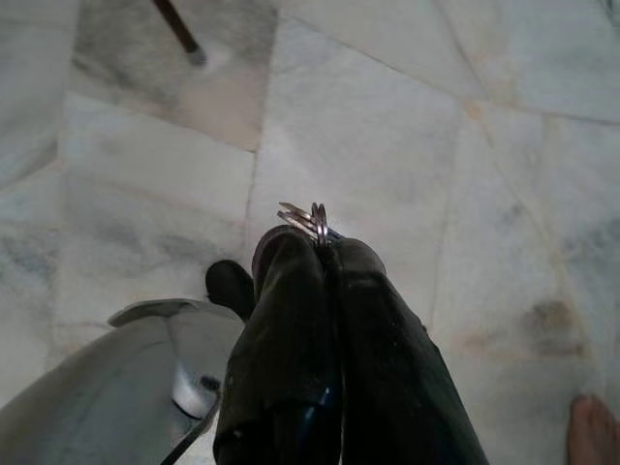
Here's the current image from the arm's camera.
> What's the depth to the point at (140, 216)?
24.7 in
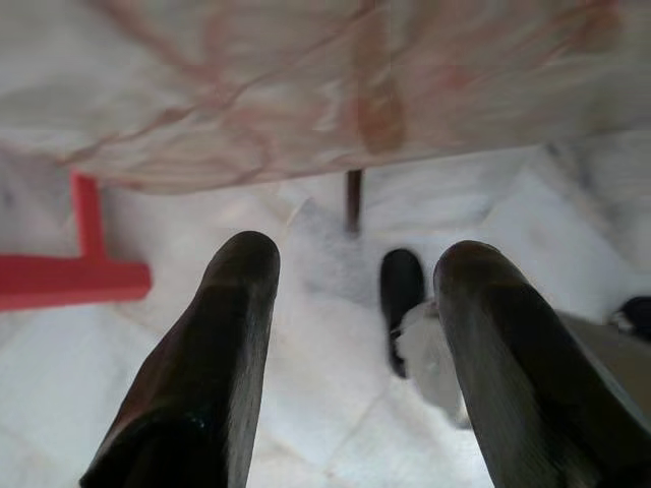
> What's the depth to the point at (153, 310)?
27.3 in
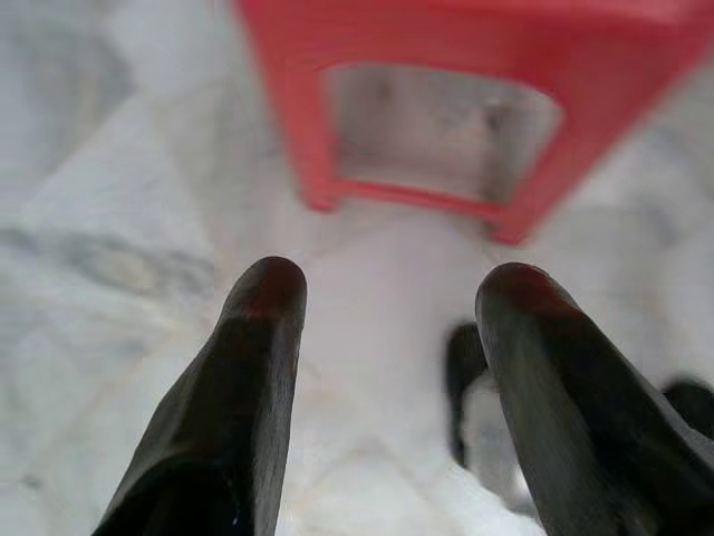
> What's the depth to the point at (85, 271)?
27.7 in
